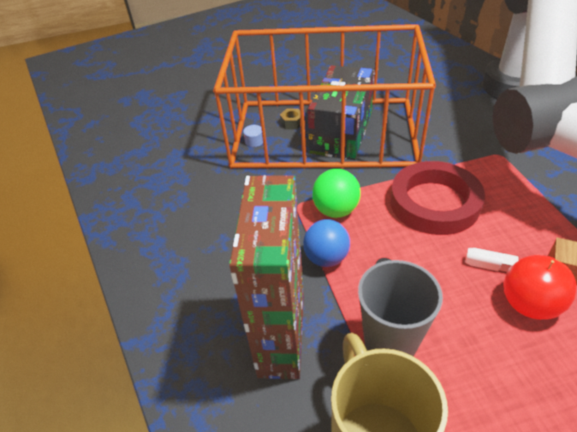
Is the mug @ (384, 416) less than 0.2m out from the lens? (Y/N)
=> N
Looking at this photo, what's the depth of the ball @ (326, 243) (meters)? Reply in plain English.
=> Looks like 0.497m.
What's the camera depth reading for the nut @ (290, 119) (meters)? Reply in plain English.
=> 0.723m or so.
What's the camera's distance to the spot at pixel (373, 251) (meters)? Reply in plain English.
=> About 0.544m from the camera.
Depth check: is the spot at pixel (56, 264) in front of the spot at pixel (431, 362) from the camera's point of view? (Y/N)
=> N
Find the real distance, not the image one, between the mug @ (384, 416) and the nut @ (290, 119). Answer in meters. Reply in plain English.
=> Roughly 0.461m in a straight line.
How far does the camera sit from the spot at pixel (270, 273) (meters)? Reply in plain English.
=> Somewhere near 0.327m.
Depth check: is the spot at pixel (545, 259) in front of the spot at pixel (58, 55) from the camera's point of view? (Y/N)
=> Y
